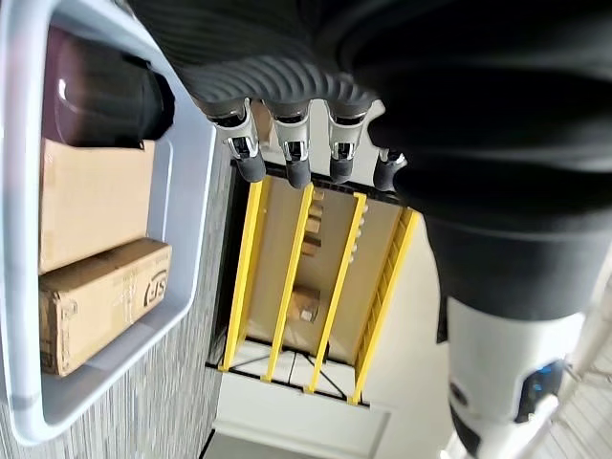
From the lens, pixel (x=479, y=367) is about 6 cm away.
Judging by eye, pixel (x=83, y=218) is 38 cm from the camera.
The estimated depth of pixel (x=309, y=43) from the camera is 7 cm.
Comparing how far pixel (x=295, y=97) and pixel (x=147, y=210) are from the camera, the nearer is pixel (x=295, y=97).
Pixel (x=506, y=382) appears at a camera distance of 6 cm.
The distance from the camera to pixel (x=154, y=235) is 57 cm.
The direct distance between pixel (x=154, y=235) and pixel (x=309, y=43) works out to 58 cm.
